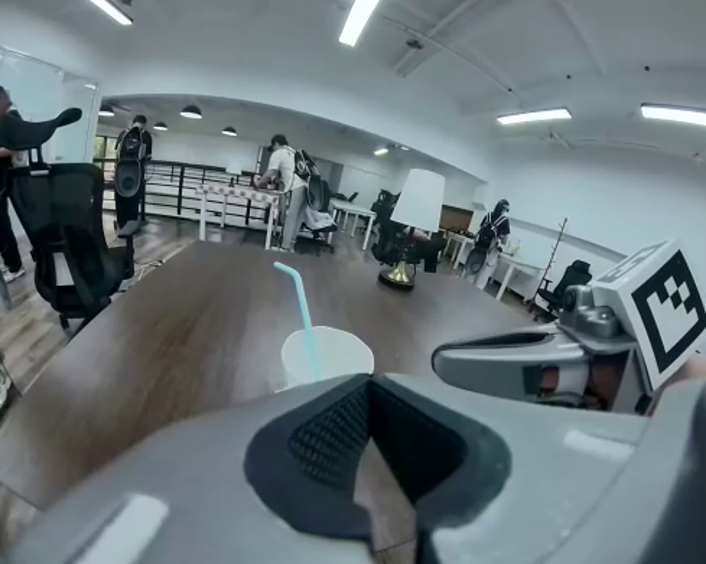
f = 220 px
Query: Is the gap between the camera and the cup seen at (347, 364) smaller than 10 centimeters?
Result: no
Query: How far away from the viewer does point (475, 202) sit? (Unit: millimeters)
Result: approx. 4504 millimeters
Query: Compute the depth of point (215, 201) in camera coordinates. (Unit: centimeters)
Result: approx. 344 centimeters
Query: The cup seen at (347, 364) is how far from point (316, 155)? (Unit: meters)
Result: approx. 4.98 meters
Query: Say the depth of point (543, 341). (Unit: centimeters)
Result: approx. 12 centimeters
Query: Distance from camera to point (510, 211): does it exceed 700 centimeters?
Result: no
